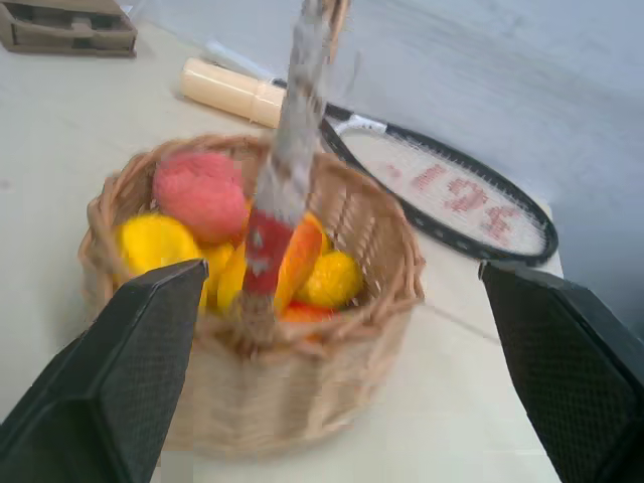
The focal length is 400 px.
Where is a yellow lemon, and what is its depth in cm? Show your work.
Position in the image: (334, 282)
Edge pixels: (313, 271), (352, 296)
Size in the image = sqrt((352 - 313)^2 + (296 - 271)^2) = 46 px
Physical size: about 3.5 cm
Distance = focal length * physical size / size in the image = 400 * 3.5 / 46 = 30.4 cm
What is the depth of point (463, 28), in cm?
63.7
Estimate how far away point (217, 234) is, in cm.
25.7
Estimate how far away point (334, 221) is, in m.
0.320
